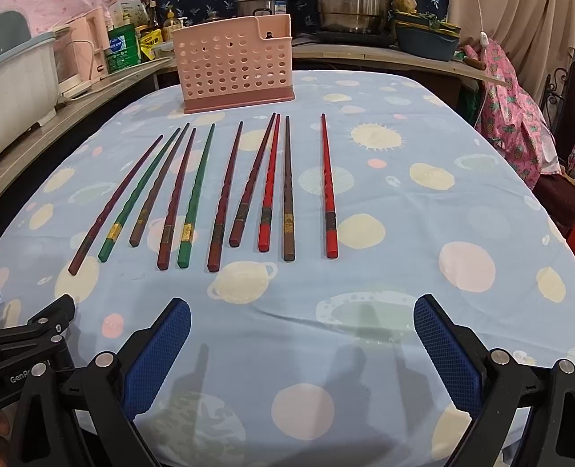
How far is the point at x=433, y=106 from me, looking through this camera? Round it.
15 inches
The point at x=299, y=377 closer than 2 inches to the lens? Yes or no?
No
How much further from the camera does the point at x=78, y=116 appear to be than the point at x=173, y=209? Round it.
6 inches
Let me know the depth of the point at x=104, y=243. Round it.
8 inches
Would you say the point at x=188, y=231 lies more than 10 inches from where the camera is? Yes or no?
No
